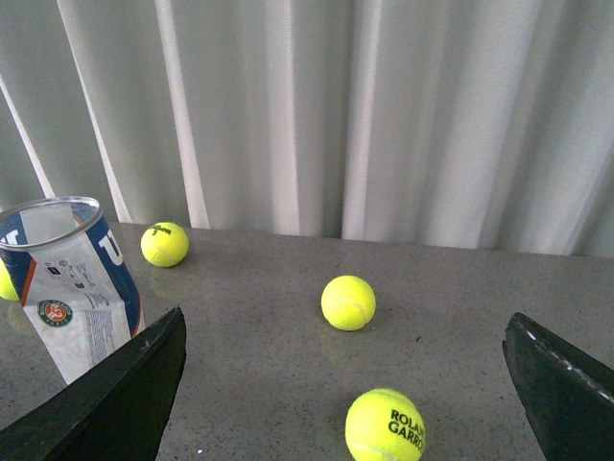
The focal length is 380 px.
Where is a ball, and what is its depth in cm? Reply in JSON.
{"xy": [384, 424], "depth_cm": 30.3}
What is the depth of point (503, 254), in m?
0.65
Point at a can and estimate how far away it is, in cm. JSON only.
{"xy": [72, 282], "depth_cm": 27.3}
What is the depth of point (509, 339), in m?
0.10
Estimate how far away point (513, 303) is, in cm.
53.4
